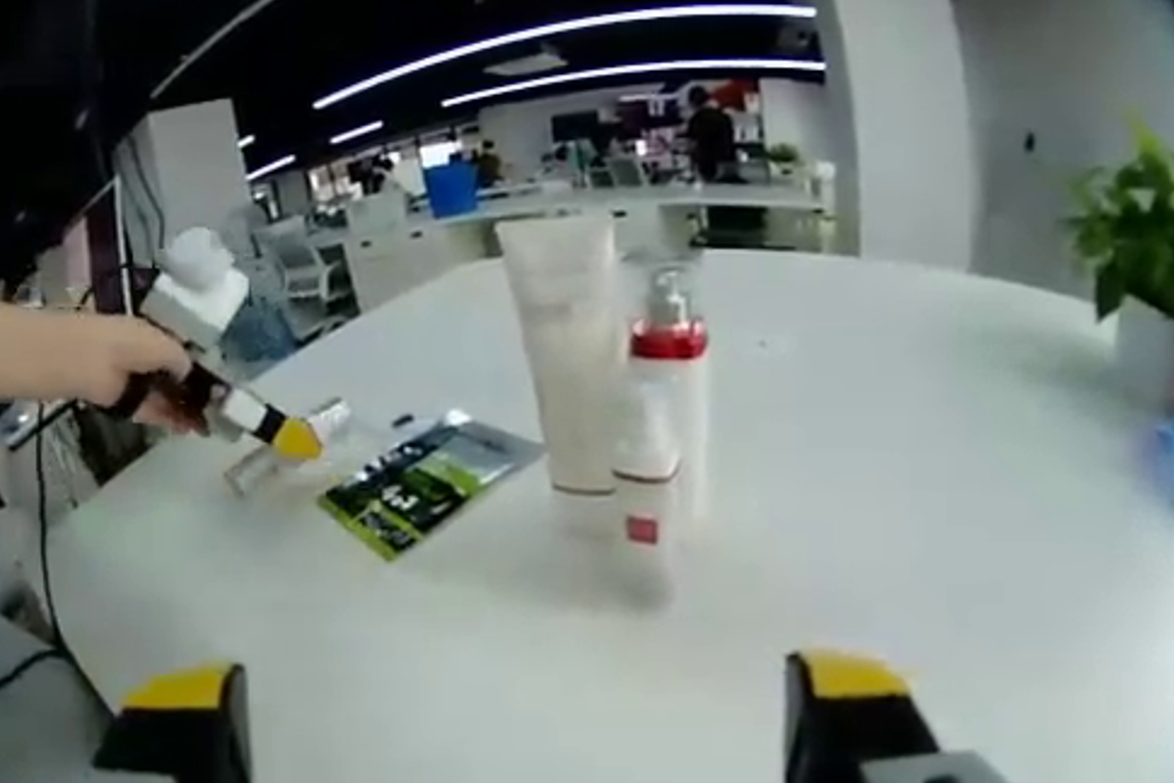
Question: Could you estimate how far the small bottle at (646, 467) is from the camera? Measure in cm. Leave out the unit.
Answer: 21.2

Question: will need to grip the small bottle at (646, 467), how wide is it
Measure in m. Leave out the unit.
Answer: 0.028

